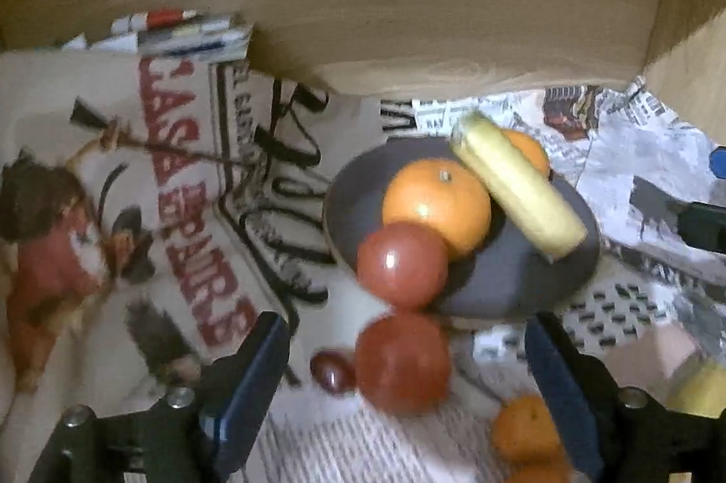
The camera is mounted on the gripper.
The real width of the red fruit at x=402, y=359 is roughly 43 millimetres.
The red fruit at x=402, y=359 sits 163 millimetres from the camera.
